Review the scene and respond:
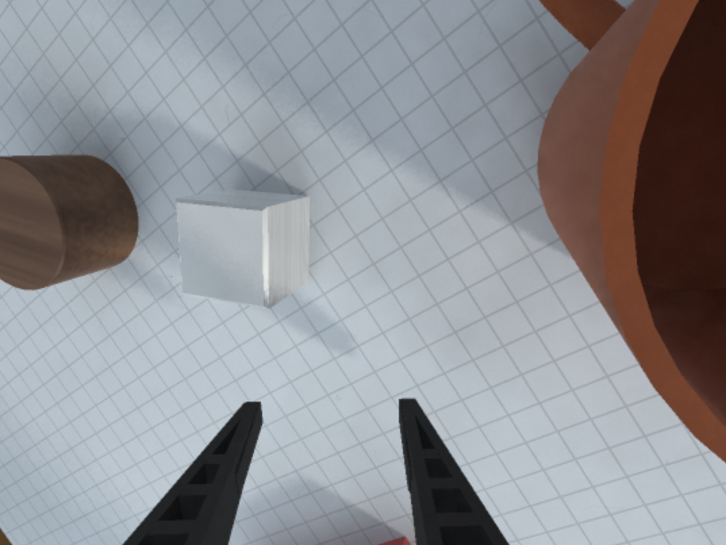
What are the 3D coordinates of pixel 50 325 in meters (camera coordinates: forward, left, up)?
(0.206, 0.145, -0.024)

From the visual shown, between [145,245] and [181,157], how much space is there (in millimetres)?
41

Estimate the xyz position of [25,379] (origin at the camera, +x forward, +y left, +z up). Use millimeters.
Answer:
(222, 169, -53)

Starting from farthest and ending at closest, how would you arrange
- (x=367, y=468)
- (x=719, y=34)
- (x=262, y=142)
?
(x=367, y=468) → (x=262, y=142) → (x=719, y=34)

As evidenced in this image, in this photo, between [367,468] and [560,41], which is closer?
[560,41]

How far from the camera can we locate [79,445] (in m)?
0.223

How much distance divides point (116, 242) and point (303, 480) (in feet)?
0.397

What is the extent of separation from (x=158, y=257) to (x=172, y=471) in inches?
4.07

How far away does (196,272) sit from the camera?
0.439 ft

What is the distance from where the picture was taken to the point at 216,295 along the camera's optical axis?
13.4cm

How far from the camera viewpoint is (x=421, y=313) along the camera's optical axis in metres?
0.148

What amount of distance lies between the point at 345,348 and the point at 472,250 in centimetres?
5.9

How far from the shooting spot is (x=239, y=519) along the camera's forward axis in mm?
202

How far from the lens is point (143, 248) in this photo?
177 millimetres

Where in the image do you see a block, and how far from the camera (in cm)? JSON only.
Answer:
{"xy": [244, 245], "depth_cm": 12.6}

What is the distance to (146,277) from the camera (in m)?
0.181

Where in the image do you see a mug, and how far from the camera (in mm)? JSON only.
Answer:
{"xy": [690, 177], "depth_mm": 111}

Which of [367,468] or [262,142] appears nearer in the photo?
[262,142]

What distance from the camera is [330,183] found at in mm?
145

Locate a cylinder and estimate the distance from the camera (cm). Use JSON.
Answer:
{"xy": [47, 218], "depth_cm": 14.4}
